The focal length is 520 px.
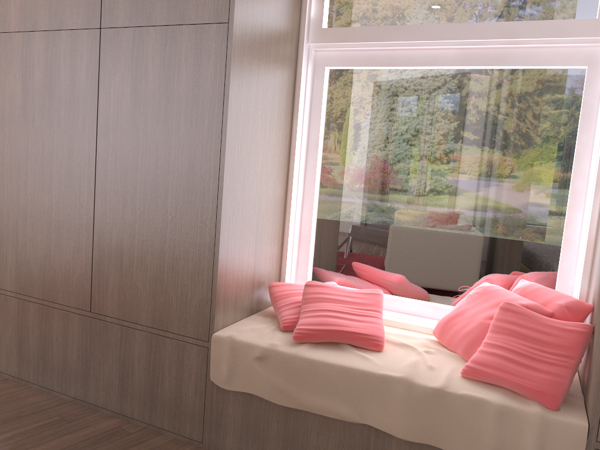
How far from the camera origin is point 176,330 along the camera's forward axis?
2.28m

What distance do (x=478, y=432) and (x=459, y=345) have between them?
1.34 feet

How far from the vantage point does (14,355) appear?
2748 millimetres

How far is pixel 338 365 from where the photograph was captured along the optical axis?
1967 millimetres

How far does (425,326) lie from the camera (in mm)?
2431

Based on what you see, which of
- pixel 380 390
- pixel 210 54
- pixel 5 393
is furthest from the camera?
pixel 5 393

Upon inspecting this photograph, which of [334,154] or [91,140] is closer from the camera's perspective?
[91,140]

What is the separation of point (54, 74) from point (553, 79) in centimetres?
228

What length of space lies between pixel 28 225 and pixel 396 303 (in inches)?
74.6

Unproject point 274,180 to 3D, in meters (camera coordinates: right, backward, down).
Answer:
(-0.12, -2.53, -0.22)

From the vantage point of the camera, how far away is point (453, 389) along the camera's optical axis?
1816 mm

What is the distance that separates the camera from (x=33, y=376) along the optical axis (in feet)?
8.85

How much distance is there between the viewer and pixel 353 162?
264cm

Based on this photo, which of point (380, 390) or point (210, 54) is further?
point (210, 54)

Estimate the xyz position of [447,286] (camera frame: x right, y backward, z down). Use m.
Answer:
(0.71, -2.49, 0.30)

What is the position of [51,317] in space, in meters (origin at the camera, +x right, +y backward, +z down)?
(-1.25, -2.61, 0.47)

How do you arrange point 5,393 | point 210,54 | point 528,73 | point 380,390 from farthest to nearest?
point 5,393
point 528,73
point 210,54
point 380,390

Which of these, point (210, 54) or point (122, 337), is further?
point (122, 337)

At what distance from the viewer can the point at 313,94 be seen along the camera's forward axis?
8.81ft

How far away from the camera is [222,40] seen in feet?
6.83

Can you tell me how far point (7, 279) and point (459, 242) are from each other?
2315mm

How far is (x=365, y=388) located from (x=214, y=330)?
685 mm

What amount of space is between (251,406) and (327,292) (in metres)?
0.59
